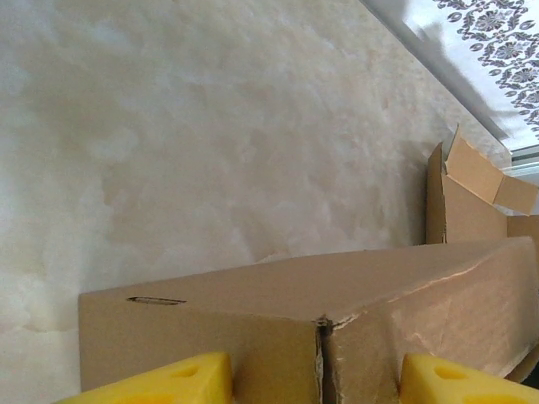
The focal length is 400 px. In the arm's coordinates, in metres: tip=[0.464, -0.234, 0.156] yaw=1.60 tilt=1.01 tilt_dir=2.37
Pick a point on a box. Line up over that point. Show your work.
Box: pixel (316, 331)
Where the gripper would land: (316, 372)
Gap right in the image ≈ -0.015 m
Gap up in the image ≈ 0.010 m
Image right, in the arm's axes = (cos(yaw), sin(yaw)) = (cos(1.60), sin(1.60)) = (-0.029, 1.000)
Image up, in the arm's axes = (-sin(yaw), cos(yaw)) = (-1.000, -0.029)
Move = gap right * image right + gap up * image up = -0.015 * (-0.029, 1.000) + 0.010 * (-1.000, -0.029) = (-0.010, -0.015) m
Goal = tip + move = (0.464, -0.234) + (-0.010, -0.015) = (0.454, -0.249) m
Distance to move = sqrt((-0.010)^2 + (-0.015)^2) = 0.018 m
Already lined up (within 0.02 m)? 0.018 < 0.02, so yes
